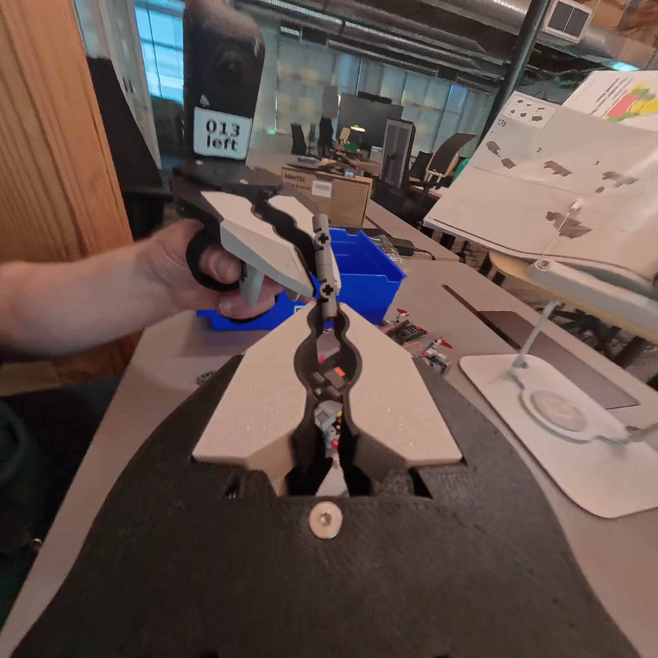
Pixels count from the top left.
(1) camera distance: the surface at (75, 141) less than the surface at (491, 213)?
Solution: no
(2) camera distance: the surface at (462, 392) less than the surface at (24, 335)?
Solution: no
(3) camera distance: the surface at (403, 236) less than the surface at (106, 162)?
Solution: no
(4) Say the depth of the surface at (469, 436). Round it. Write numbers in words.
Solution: seven centimetres
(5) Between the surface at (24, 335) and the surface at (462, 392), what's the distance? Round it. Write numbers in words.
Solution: forty-nine centimetres
